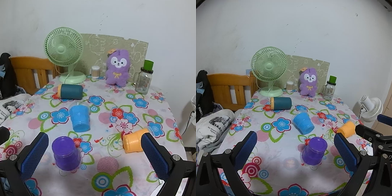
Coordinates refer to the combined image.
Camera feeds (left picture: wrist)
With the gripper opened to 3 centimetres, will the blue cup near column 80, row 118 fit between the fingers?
no
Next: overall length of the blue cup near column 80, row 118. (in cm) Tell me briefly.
Around 9.1 centimetres long.
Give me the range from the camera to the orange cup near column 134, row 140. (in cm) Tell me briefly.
Maybe 27.0 centimetres.
